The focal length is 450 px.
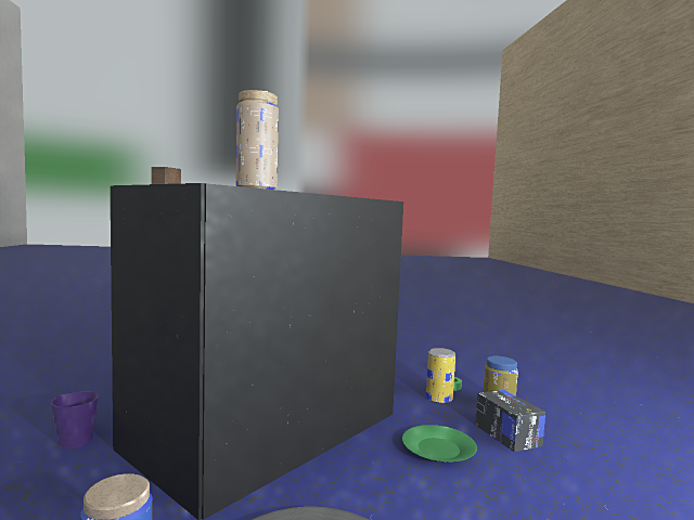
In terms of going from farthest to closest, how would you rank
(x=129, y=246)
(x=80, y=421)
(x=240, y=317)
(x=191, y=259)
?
(x=80, y=421) → (x=129, y=246) → (x=240, y=317) → (x=191, y=259)

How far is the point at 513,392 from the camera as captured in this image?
1.04m

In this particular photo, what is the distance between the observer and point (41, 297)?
216.7 cm

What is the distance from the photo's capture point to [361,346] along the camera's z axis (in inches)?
35.86

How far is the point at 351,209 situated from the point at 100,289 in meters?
2.08

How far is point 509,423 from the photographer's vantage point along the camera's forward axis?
0.89 meters

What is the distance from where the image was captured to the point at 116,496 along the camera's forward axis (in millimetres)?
520

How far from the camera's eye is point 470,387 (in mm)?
1214

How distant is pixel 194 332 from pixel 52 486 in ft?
1.22

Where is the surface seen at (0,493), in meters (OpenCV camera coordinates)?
(-0.535, 0.361, 0.694)

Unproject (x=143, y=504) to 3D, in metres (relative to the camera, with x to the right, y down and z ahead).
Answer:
(-0.239, 0.287, 0.527)

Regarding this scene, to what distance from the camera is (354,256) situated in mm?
865

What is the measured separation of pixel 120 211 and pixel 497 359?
2.842 feet

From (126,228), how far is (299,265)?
297 mm

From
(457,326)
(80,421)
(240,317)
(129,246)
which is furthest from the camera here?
(457,326)

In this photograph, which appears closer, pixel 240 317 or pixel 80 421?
pixel 240 317

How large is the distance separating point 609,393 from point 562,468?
490mm

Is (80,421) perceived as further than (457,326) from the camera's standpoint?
No

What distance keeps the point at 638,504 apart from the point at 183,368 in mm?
753

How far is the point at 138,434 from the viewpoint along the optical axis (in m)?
0.76

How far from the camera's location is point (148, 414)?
2.412ft

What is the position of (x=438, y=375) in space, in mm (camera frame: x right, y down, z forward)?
(222, 280, 1090)

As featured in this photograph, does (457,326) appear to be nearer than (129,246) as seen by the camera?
No
